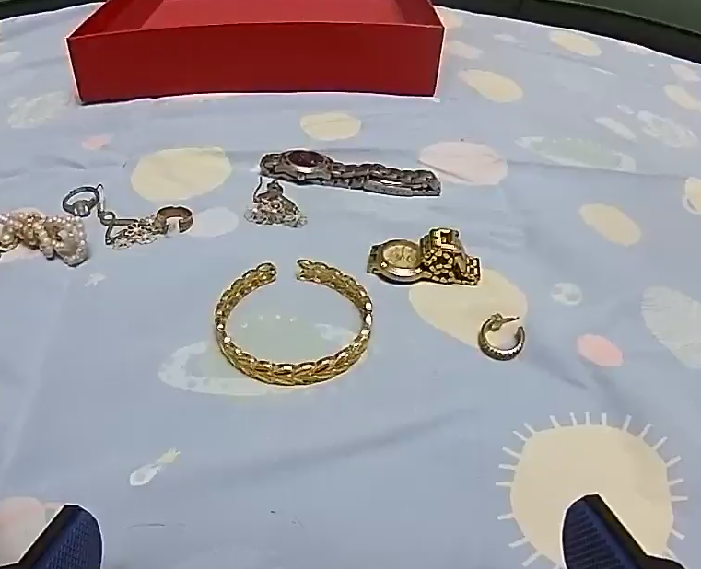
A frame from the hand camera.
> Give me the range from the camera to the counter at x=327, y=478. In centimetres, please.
17 centimetres.
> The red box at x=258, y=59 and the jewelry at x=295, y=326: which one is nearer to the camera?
The jewelry.
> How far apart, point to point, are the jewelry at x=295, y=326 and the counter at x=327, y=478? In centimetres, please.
6 centimetres.
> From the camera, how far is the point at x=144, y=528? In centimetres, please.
15 centimetres.
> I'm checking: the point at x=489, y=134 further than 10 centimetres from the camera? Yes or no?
Yes.
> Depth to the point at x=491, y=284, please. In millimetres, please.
235 millimetres.
